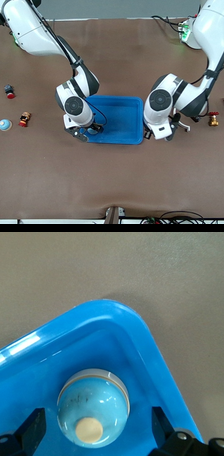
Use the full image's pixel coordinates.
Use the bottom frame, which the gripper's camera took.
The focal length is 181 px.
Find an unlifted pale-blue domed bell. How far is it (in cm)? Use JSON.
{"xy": [93, 406], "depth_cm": 13.3}
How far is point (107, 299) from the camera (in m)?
0.155
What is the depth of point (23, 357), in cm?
13.2
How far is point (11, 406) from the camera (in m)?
0.175
